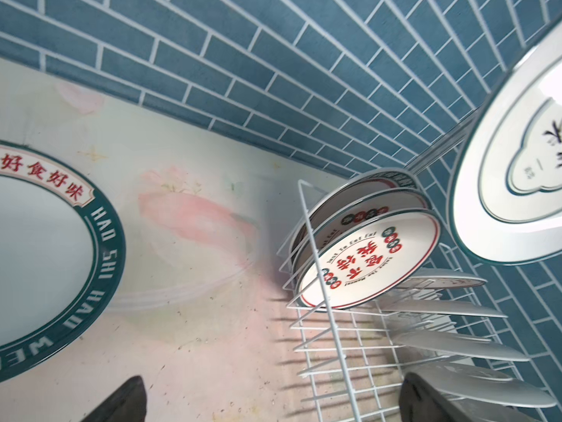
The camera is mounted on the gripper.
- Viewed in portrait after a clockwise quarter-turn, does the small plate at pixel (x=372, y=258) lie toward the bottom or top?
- Bottom.
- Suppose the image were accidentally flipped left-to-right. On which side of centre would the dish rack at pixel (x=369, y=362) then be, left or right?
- Left.
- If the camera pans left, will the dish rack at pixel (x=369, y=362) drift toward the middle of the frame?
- No.
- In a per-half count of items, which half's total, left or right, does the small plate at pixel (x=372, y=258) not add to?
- Left.
